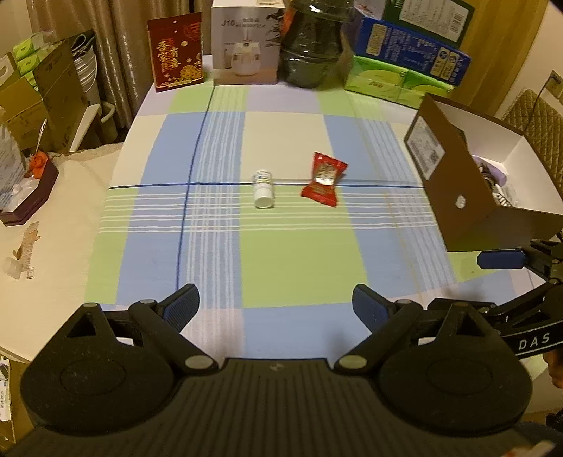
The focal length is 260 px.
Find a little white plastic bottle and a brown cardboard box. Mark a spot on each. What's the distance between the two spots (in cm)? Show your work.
Little white plastic bottle: at (263, 189), depth ≈ 32.2 cm
Brown cardboard box: at (454, 197), depth ≈ 30.7 cm
Gap in the image plane ≈ 26.5 cm
Depth gap = 32.2 - 30.7 = 1.5 cm
Straight-line distance = √(gap in the image plane² + depth gap²) = √(26.5² + 1.5²) = 26.5 cm
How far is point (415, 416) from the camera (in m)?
0.038
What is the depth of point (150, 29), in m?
0.325
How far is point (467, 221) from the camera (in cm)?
27.9
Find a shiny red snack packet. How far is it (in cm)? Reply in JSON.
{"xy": [324, 179], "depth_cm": 34.1}
